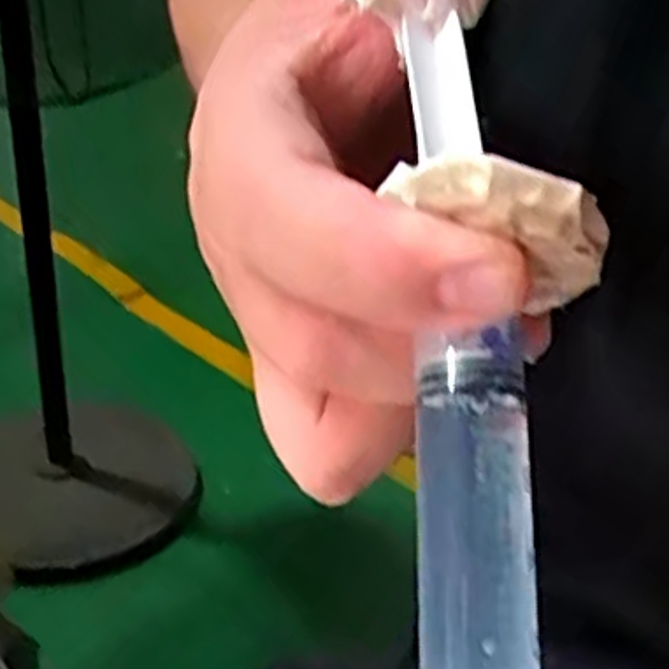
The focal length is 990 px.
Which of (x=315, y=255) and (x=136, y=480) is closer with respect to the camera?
(x=315, y=255)

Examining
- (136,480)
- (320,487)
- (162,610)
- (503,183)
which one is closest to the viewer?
(503,183)

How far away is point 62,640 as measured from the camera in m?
1.403

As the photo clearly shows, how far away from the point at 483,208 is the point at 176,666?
1.481m

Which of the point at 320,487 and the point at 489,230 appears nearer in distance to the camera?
the point at 489,230

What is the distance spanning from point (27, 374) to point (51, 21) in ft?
5.080

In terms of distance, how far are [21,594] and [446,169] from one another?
4.608 ft

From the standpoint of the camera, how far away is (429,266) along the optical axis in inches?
5.41

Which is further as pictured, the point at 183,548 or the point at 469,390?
the point at 183,548

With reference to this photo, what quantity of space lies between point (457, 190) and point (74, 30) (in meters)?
1.137

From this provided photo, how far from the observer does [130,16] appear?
1.282 meters

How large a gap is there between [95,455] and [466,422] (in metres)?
1.624

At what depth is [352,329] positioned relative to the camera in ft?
0.520

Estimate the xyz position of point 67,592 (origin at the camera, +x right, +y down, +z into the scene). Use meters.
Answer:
(-0.390, 0.378, 1.435)

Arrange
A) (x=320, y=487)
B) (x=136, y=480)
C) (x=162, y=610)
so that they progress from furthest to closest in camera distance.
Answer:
1. (x=136, y=480)
2. (x=162, y=610)
3. (x=320, y=487)

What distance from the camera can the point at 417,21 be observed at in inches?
6.64

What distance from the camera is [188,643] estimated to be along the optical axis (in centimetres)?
152.3

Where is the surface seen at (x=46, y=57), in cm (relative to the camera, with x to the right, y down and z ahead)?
(-33.9, -32.7, 115.0)

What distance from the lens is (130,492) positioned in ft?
5.914

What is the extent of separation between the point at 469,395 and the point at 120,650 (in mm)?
1432

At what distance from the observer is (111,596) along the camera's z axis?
1470 mm

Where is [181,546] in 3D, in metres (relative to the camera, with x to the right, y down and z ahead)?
(-0.243, 0.338, 1.568)

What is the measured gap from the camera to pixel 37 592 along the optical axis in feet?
4.639
